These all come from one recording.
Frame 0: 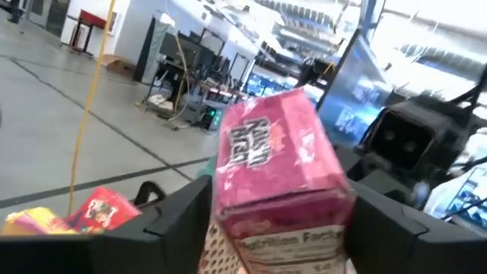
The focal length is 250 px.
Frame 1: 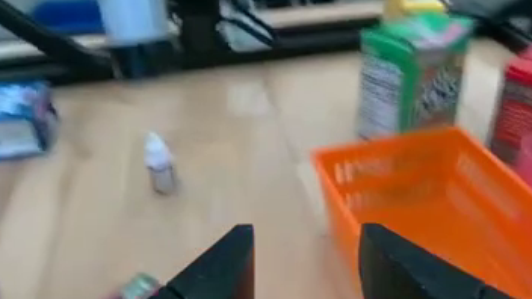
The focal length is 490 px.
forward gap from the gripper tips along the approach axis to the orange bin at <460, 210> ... 216 millimetres
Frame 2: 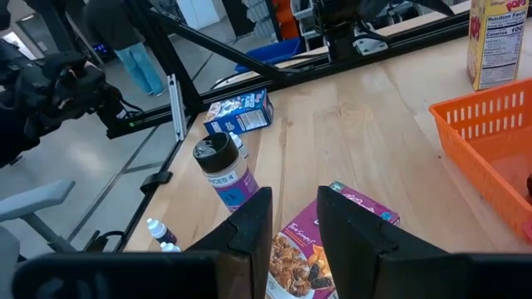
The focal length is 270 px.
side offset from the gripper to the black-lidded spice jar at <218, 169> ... left by 61 millimetres
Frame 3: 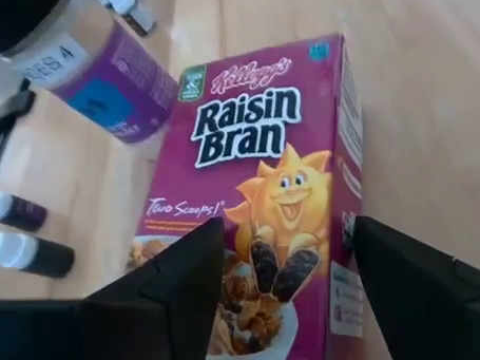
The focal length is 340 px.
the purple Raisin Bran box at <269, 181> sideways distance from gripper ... left by 6 millimetres
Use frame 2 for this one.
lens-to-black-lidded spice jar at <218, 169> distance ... 276 millimetres
